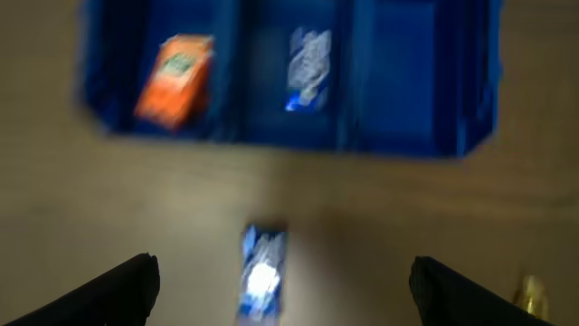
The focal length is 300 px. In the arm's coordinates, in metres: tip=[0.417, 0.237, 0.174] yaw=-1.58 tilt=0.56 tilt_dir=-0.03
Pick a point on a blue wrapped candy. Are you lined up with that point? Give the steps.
Blue wrapped candy: at (263, 271)
Spot straight below the gripper: (286, 211)
Error right in the picture ≈ -0.019 m
Error up in the picture ≈ -0.050 m
Picture right, in the arm's axes = (cos(yaw), sin(yaw)) = (cos(-1.58), sin(-1.58)) = (-0.009, -1.000)
Picture up, in the arm's axes = (-sin(yaw), cos(yaw)) = (1.000, -0.009)
Move = error right × picture right + error up × picture up = -0.019 × (-0.009, -1.000) + (-0.050) × (1.000, -0.009) = (-0.050, 0.019) m
New position = tip + move = (0.417, 0.237) + (-0.050, 0.019) = (0.367, 0.256) m
Distance to move = √((-0.050)² + 0.019²) = 0.053 m
Lined up (within 0.02 m)? 0.053 ≥ 0.02, so no
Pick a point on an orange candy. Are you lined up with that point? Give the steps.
Orange candy: at (175, 79)
Spot straight below the gripper: (286, 211)
Error right in the picture ≈ -0.095 m
Error up in the picture ≈ 0.109 m
Picture right, in the arm's axes = (cos(yaw), sin(yaw)) = (cos(-1.58), sin(-1.58)) = (-0.009, -1.000)
Picture up, in the arm's axes = (-sin(yaw), cos(yaw)) = (1.000, -0.009)
Move = error right × picture right + error up × picture up = -0.095 × (-0.009, -1.000) + 0.109 × (1.000, -0.009) = (0.110, 0.094) m
New position = tip + move = (0.417, 0.237) + (0.110, 0.094) = (0.527, 0.331) m
Distance to move = √(0.110² + 0.094²) = 0.145 m
Lined up (within 0.02 m)? 0.145 ≥ 0.02, so no
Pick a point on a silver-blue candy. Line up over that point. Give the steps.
Silver-blue candy: at (308, 67)
Spot straight below the gripper: (286, 211)
Error right in the picture ≈ 0.017 m
Error up in the picture ≈ 0.131 m
Picture right, in the arm's axes = (cos(yaw), sin(yaw)) = (cos(-1.58), sin(-1.58)) = (-0.009, -1.000)
Picture up, in the arm's axes = (-sin(yaw), cos(yaw)) = (1.000, -0.009)
Move = error right × picture right + error up × picture up = 0.017 × (-0.009, -1.000) + 0.131 × (1.000, -0.009) = (0.131, -0.018) m
New position = tip + move = (0.417, 0.237) + (0.131, -0.018) = (0.548, 0.219) m
Distance to move = √(0.131² + (-0.018)²) = 0.132 m
Lined up before the move (within 0.02 m)? 0.132 ≥ 0.02, so no
